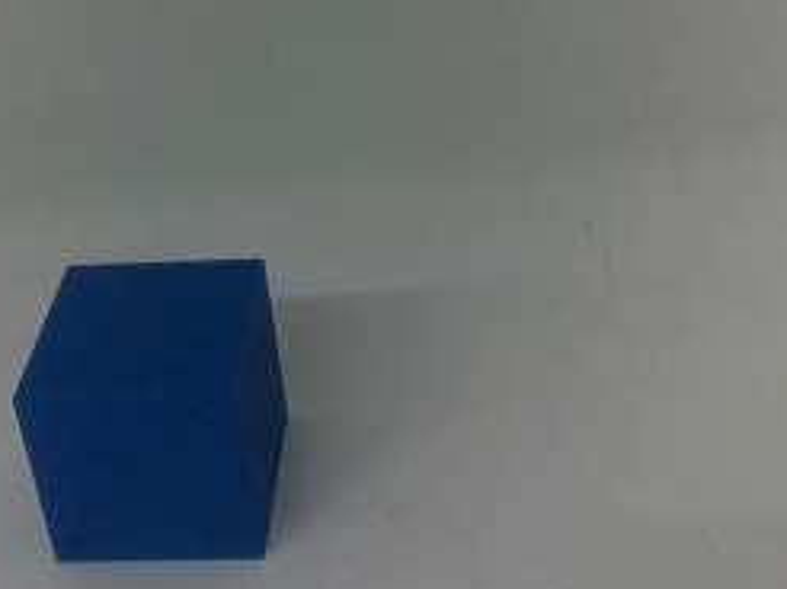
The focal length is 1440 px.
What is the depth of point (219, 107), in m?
0.53
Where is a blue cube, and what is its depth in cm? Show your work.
Location: (148, 404)
Edges: (150, 264), (150, 558)
Size in pixels = 558 - 264 = 294 px
Actual size: about 6.7 cm
Depth = focal length * actual size / size in pixels = 1440 * 6.7 / 294 = 32.8 cm
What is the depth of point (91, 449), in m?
0.32
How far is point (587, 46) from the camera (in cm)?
53.9
